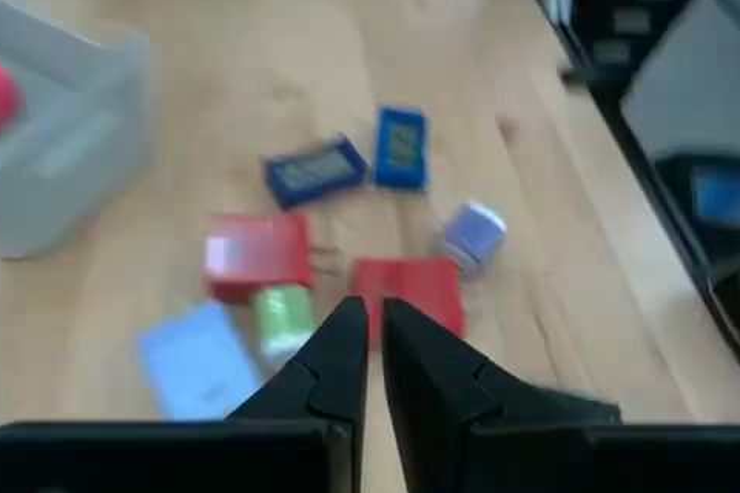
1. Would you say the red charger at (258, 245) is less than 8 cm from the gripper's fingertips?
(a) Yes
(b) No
(b) No
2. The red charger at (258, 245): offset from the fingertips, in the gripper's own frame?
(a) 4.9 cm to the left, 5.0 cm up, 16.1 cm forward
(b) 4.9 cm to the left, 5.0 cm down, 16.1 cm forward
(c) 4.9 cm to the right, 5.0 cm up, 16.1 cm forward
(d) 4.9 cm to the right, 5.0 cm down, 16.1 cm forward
(b) 4.9 cm to the left, 5.0 cm down, 16.1 cm forward
